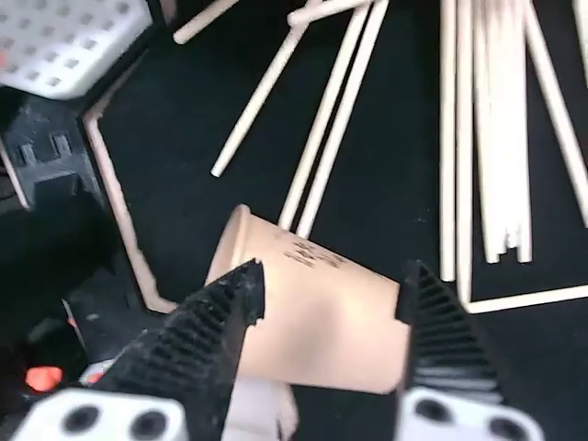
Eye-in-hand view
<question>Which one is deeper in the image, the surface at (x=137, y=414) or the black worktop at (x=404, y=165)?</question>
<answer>The black worktop at (x=404, y=165) is the more distant one.</answer>
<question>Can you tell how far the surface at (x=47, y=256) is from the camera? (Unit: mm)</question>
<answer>Approximately 178 millimetres.</answer>
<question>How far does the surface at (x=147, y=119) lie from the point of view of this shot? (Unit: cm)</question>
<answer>Close to 19.8 centimetres.</answer>
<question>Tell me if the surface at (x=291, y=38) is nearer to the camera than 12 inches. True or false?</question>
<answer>true</answer>
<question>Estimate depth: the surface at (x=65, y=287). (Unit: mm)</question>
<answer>The surface at (x=65, y=287) sits about 186 millimetres away.</answer>
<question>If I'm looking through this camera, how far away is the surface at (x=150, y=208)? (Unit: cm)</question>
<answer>It's 20.9 centimetres away.</answer>
